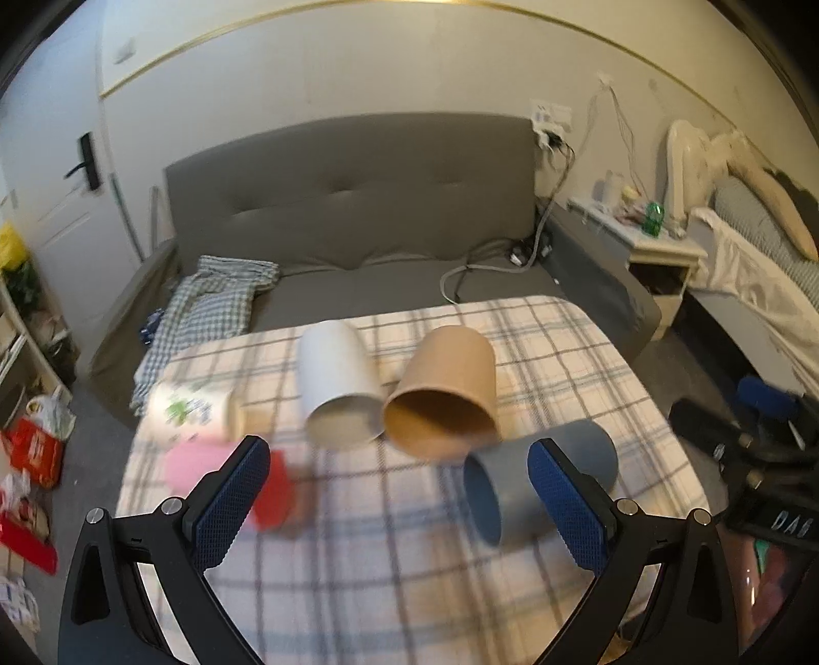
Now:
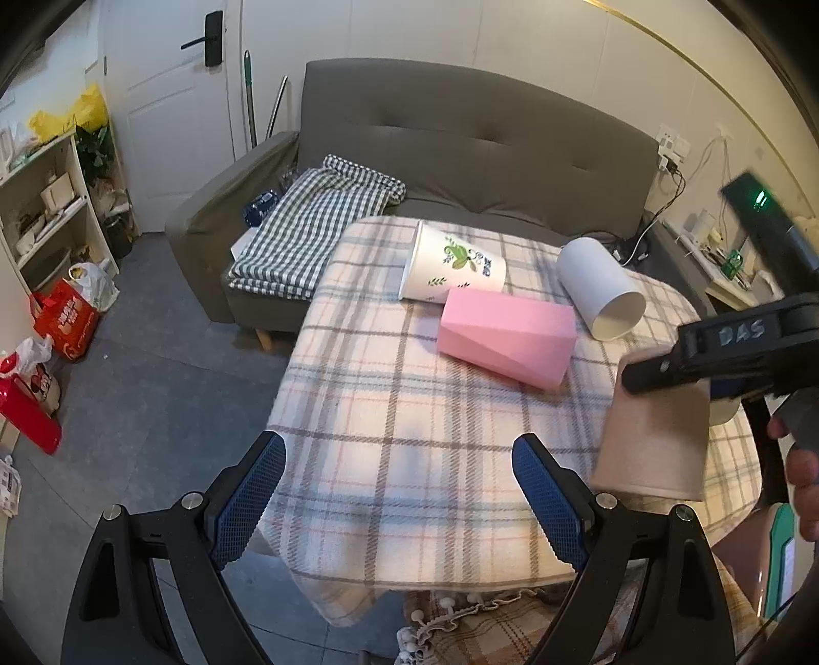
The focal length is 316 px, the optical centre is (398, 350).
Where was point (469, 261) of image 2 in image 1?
[187, 415]
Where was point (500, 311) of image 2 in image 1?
[195, 470]
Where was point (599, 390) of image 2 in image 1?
[358, 512]
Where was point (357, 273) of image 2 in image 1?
hidden
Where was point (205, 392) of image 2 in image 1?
hidden
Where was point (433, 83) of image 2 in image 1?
[274, 153]
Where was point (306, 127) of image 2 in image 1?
[179, 233]
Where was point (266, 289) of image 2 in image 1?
hidden
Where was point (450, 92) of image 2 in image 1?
[292, 155]
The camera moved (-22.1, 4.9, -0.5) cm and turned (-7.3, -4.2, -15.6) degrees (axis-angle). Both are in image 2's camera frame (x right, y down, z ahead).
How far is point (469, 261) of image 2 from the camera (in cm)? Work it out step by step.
Same point in image 1: (187, 415)
Lens distortion: too large to triangulate
Depth ≈ 24.0 cm
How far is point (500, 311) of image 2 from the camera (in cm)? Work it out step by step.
Same point in image 1: (195, 470)
Lens distortion: too large to triangulate
Depth ≈ 20.8 cm
